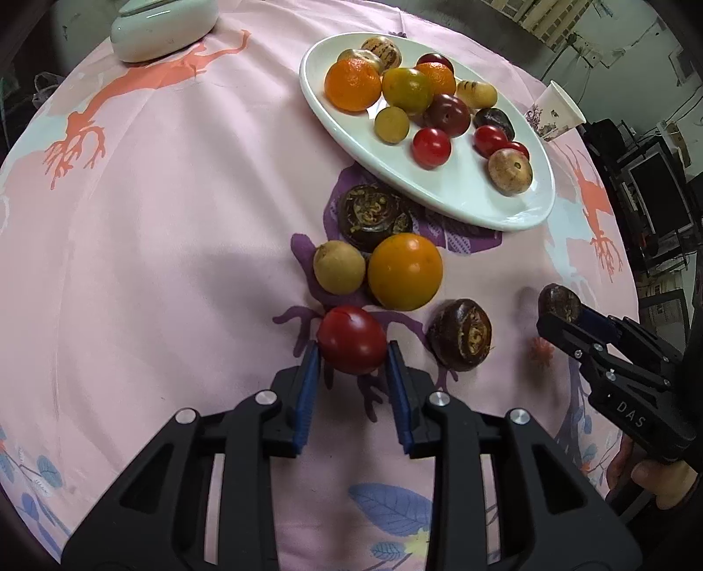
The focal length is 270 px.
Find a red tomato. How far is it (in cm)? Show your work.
Position in the image: (350, 337)
Opposite edges: (318, 329), (386, 351)
Size in the image = sqrt((386 - 318)^2 + (351 - 329)^2) = 71 px
True size: about 3.2 cm
Distance = focal length * true size / size in the image = 270 * 3.2 / 71 = 12.2 cm
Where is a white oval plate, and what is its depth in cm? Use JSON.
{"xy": [457, 189], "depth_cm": 18.9}
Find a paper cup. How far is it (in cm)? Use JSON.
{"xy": [555, 113], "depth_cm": 22.7}
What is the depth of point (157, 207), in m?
0.130
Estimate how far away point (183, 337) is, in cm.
11.9
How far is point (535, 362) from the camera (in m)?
0.176
